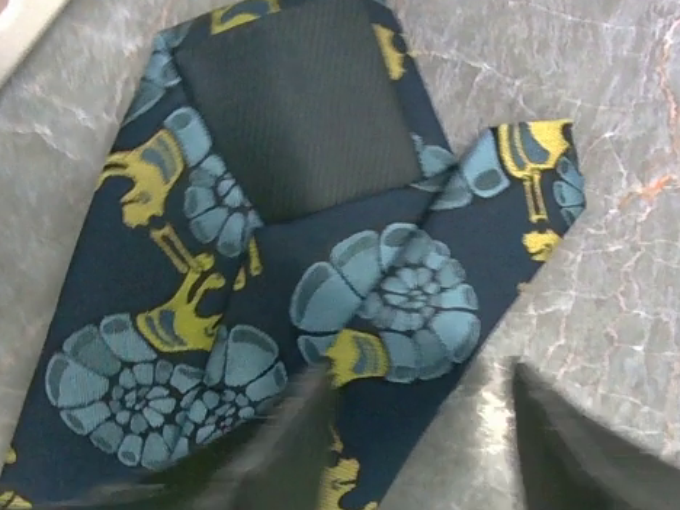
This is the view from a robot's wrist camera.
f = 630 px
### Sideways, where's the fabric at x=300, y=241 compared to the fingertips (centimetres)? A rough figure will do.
3 cm to the left to line up with the fabric at x=300, y=241.

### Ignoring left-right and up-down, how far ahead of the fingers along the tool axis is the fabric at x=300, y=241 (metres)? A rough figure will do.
Close to 0.03 m.

